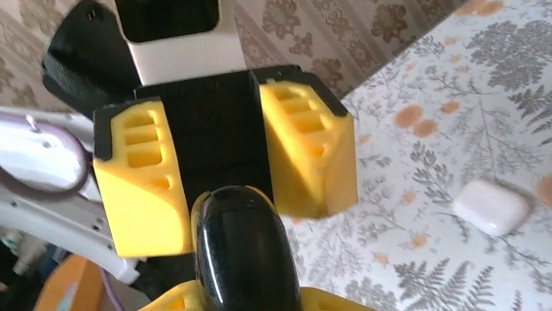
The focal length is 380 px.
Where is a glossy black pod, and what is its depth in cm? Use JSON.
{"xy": [244, 264], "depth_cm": 7.3}
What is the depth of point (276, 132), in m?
0.136
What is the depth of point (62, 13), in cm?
60.6
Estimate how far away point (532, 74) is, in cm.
42.2
